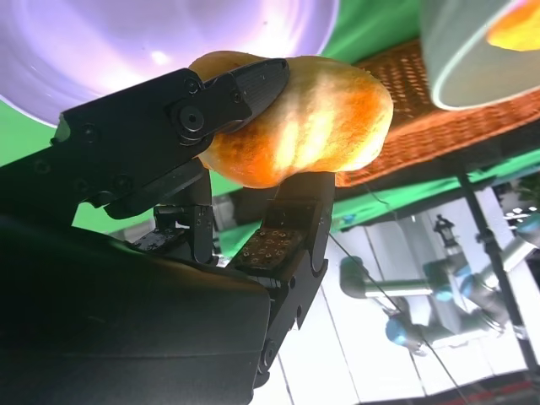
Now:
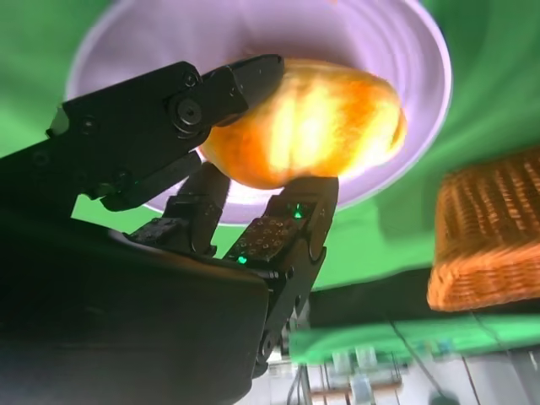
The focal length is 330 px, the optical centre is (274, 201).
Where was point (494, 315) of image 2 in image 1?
[386, 188]
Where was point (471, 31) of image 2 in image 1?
out of view
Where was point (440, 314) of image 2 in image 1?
[345, 195]
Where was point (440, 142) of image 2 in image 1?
[335, 42]
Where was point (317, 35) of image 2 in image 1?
out of view
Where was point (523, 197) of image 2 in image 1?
[399, 88]
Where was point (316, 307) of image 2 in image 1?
[240, 206]
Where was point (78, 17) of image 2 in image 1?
out of view
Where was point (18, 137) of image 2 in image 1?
out of view
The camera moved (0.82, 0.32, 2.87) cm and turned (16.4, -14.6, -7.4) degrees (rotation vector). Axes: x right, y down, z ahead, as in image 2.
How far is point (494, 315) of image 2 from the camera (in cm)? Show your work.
Same point in image 1: (386, 188)
Lens distortion: small
With the camera's turn undone = (386, 188) rotated by (-16.4, 14.6, 7.4) degrees = (493, 313)
Shift in y = 313 − 315 = -2 px, too small to triangulate
Depth ≈ 69.6 cm
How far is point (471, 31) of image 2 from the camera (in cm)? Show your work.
Same point in image 1: out of view, so can't triangulate
Depth ≈ 16.2 cm
